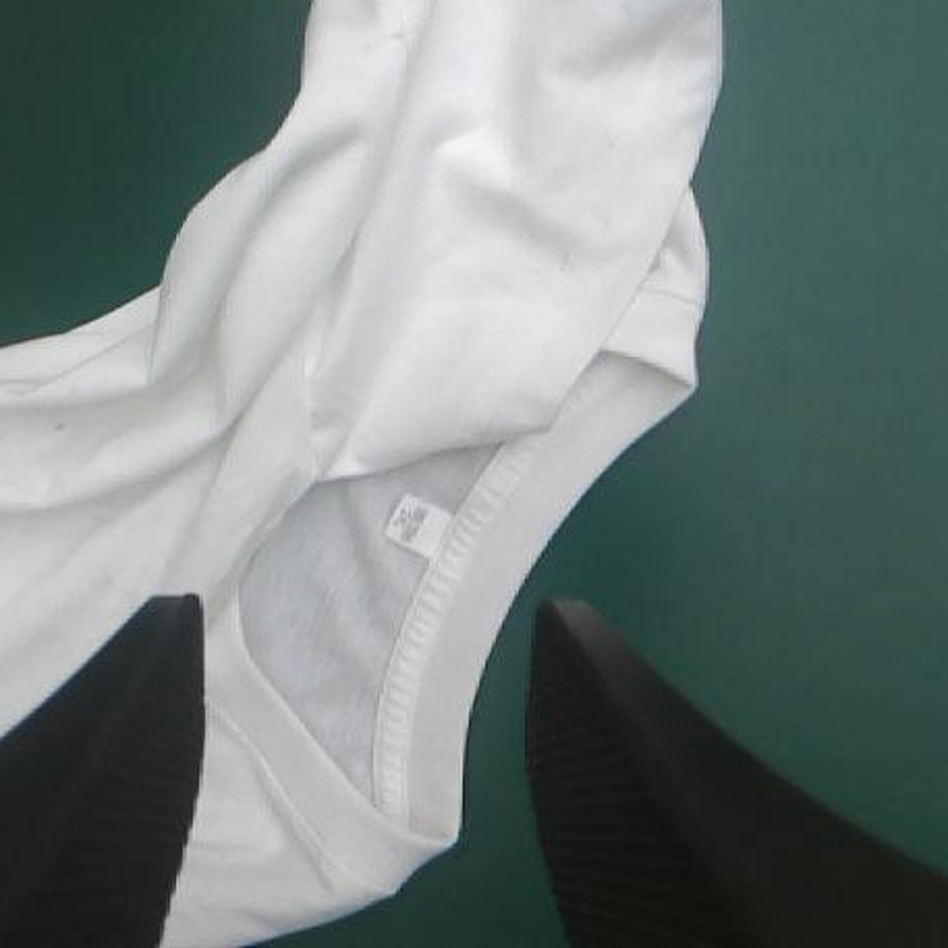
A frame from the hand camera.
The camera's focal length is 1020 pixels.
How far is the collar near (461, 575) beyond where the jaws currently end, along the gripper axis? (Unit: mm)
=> 154 millimetres.
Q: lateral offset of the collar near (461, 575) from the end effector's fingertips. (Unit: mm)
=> Right 29 millimetres.
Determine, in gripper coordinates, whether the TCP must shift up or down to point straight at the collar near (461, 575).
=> Down.
